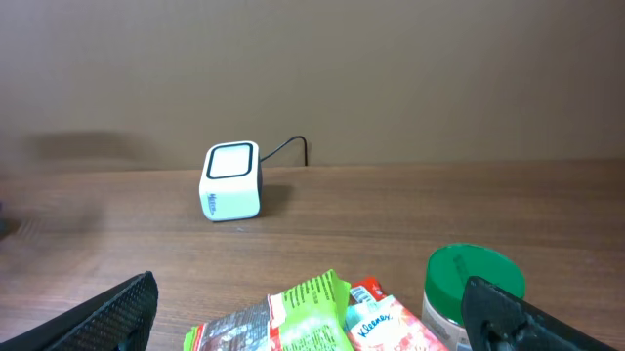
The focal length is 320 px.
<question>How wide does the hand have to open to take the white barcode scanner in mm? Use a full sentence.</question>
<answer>In reality, the white barcode scanner is 93 millimetres wide.</answer>
